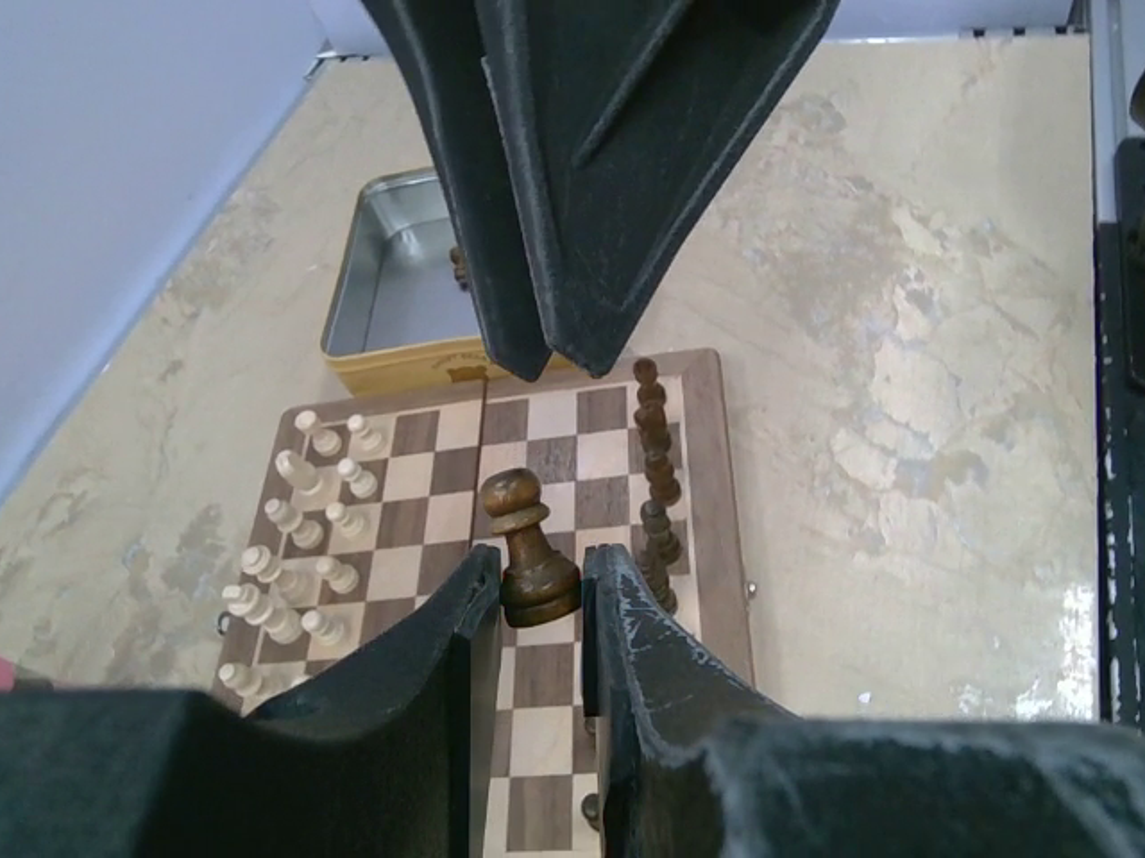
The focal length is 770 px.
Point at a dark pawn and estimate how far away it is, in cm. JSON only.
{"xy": [539, 580], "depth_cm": 13.5}
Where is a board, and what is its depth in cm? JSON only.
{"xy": [466, 429], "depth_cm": 46.5}
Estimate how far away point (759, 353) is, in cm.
48.0
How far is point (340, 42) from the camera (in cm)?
84.2
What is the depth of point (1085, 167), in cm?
50.3
